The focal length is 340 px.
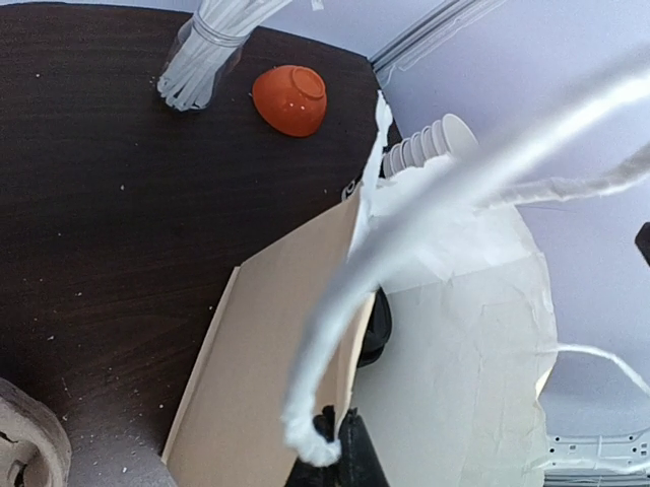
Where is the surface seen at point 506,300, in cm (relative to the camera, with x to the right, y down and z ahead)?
(11.8, 3.2, 21.4)

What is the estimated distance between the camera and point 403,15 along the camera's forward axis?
1.828 feet

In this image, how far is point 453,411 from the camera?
0.669 feet

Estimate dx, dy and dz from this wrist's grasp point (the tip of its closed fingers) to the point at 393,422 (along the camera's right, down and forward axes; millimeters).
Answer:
(43, 73, 136)

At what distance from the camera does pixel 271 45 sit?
48.4 cm

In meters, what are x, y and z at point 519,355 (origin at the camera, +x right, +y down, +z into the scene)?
(0.120, 0.066, 0.193)

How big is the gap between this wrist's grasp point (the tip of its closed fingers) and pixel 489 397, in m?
0.146

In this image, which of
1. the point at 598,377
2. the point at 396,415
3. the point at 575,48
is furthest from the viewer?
the point at 598,377

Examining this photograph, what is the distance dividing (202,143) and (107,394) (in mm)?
285

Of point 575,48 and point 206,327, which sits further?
point 575,48

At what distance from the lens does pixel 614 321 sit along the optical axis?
0.451 metres

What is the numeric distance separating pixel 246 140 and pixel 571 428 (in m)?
0.789

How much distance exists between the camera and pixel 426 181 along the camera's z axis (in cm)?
17.6

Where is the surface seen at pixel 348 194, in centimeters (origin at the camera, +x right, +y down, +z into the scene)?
(2.0, -8.5, 48.2)

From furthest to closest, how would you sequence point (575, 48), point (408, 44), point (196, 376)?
point (408, 44) → point (575, 48) → point (196, 376)

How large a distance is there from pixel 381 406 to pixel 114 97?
1.345ft

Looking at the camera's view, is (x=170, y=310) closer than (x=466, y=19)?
Yes

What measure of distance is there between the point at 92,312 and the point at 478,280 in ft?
1.045

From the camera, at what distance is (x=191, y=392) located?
275 millimetres

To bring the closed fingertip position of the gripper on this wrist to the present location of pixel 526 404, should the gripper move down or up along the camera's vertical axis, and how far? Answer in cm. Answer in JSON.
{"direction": "down", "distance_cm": 4.0}

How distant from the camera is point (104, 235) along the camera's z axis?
27.0 centimetres

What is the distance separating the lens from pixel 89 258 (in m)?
0.256

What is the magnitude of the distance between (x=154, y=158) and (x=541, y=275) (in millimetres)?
371

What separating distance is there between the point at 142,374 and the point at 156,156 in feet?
0.731

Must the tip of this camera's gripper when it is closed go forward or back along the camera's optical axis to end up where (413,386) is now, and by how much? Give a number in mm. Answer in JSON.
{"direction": "forward", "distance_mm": 143}

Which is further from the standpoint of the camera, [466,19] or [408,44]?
[408,44]

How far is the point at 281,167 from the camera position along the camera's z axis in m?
0.430
